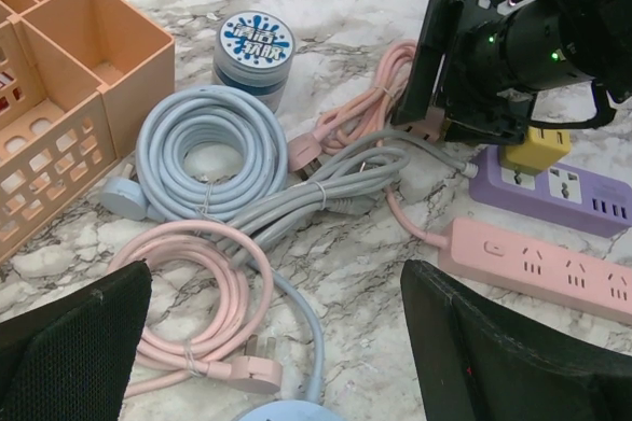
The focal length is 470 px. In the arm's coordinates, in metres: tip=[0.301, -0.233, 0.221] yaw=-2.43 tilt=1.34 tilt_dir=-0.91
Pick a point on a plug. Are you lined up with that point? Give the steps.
Plug: at (255, 378)
Going straight down, the gripper lands at: (222, 361)
Error right in the picture ≈ 0.021 m
Error up in the picture ≈ -0.011 m
Picture right, in the arm's axes = (cos(yaw), sin(yaw)) = (cos(-2.43), sin(-2.43)) = (-0.757, -0.653)
Picture up, in the arm's axes = (-sin(yaw), cos(yaw)) = (0.653, -0.757)
Move = error right × picture right + error up × picture up = 0.021 × (-0.757, -0.653) + (-0.011) × (0.653, -0.757) = (-0.023, -0.005) m
Goal = tip + move = (0.301, -0.233) + (-0.023, -0.005) = (0.278, -0.238) m
Length of the move = √((-0.023)² + (-0.005)²) = 0.024 m
Lined up (within 0.02 m)? 0.024 ≥ 0.02, so no
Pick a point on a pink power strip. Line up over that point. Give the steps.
Pink power strip: at (493, 255)
Going straight down, the gripper lands at: (222, 361)
Error right in the picture ≈ 0.217 m
Error up in the picture ≈ 0.090 m
Picture right, in the arm's axes = (cos(yaw), sin(yaw)) = (cos(-2.43), sin(-2.43)) = (-0.757, -0.653)
Picture up, in the arm's axes = (-sin(yaw), cos(yaw)) = (0.653, -0.757)
Move = error right × picture right + error up × picture up = 0.217 × (-0.757, -0.653) + 0.090 × (0.653, -0.757) = (-0.105, -0.210) m
Goal = tip + move = (0.301, -0.233) + (-0.105, -0.210) = (0.196, -0.443) m
Length of the move = √((-0.105)² + (-0.210)²) = 0.235 m
Lined up before the move (within 0.02 m)? 0.235 ≥ 0.02, so no
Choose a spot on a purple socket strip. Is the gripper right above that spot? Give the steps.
Purple socket strip: at (568, 196)
Going straight down, the gripper lands at: (222, 361)
Error right in the picture ≈ 0.306 m
Error up in the picture ≈ 0.155 m
Picture right, in the arm's axes = (cos(yaw), sin(yaw)) = (cos(-2.43), sin(-2.43)) = (-0.757, -0.653)
Picture up, in the arm's axes = (-sin(yaw), cos(yaw)) = (0.653, -0.757)
Move = error right × picture right + error up × picture up = 0.306 × (-0.757, -0.653) + 0.155 × (0.653, -0.757) = (-0.130, -0.317) m
Goal = tip + move = (0.301, -0.233) + (-0.130, -0.317) = (0.171, -0.550) m
Length of the move = √((-0.130)² + (-0.317)²) = 0.343 m
Lined up (within 0.02 m)? 0.343 ≥ 0.02, so no
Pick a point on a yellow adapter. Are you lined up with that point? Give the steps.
Yellow adapter: at (531, 157)
Going straight down, the gripper lands at: (222, 361)
Error right in the picture ≈ 0.252 m
Error up in the picture ≈ 0.172 m
Picture right, in the arm's axes = (cos(yaw), sin(yaw)) = (cos(-2.43), sin(-2.43)) = (-0.757, -0.653)
Picture up, in the arm's axes = (-sin(yaw), cos(yaw)) = (0.653, -0.757)
Move = error right × picture right + error up × picture up = 0.252 × (-0.757, -0.653) + 0.172 × (0.653, -0.757) = (-0.078, -0.295) m
Goal = tip + move = (0.301, -0.233) + (-0.078, -0.295) = (0.223, -0.528) m
Length of the move = √((-0.078)² + (-0.295)²) = 0.305 m
Lined up (within 0.02 m)? 0.305 ≥ 0.02, so no
